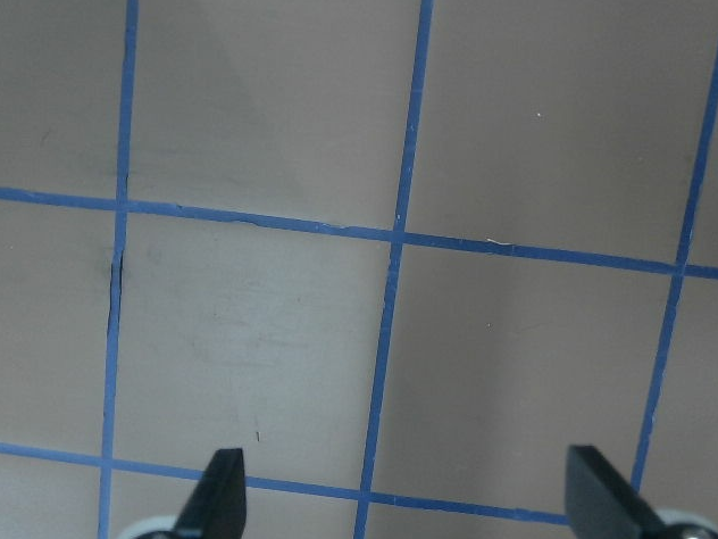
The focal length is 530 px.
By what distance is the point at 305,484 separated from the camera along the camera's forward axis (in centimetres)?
48.4

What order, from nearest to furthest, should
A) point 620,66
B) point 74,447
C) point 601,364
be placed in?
point 620,66, point 601,364, point 74,447

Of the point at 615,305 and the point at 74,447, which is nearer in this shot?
the point at 615,305

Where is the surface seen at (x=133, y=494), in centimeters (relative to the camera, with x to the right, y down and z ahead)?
(-21.1, 21.0, 49.3)

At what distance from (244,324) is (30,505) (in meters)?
0.28

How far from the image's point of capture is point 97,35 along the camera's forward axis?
439mm

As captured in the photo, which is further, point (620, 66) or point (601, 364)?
point (601, 364)

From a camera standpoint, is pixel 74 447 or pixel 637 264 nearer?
pixel 637 264

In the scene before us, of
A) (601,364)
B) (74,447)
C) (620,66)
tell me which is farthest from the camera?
(74,447)

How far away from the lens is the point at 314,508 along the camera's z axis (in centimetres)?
48.8

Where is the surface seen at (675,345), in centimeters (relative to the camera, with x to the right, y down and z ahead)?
(27.5, 6.6, 45.3)

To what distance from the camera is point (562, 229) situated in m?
0.44

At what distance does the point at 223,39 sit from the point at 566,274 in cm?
35.0

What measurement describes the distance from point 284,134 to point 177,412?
0.875ft

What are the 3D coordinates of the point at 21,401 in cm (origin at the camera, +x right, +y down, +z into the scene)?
(-31.1, 12.2, 48.5)

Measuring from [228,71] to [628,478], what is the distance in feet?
1.64

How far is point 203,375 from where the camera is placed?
18.69 inches

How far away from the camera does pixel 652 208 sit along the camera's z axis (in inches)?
17.28

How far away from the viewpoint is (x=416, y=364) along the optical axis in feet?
1.53

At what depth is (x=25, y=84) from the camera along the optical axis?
44.6 cm

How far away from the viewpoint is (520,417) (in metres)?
0.47

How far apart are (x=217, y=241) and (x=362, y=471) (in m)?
0.24

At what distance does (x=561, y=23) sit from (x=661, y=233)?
0.19m
